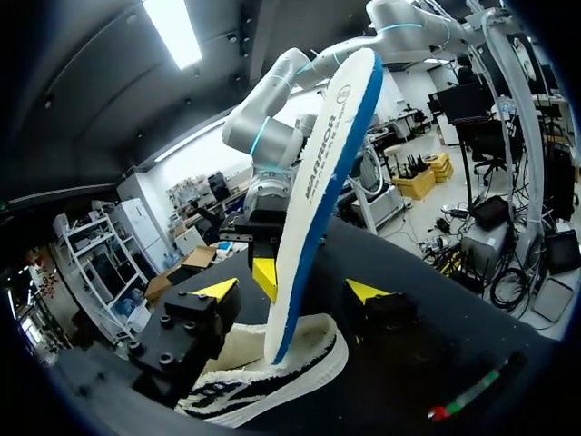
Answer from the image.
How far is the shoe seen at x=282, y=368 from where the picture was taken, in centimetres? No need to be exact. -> 12 cm
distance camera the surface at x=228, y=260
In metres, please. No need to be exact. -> 0.60 m
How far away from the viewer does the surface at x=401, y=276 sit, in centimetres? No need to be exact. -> 22 cm
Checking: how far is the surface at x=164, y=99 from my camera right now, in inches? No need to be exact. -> 108 in
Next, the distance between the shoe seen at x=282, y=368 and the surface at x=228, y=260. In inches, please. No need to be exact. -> 21 in
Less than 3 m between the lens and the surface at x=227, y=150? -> Nope
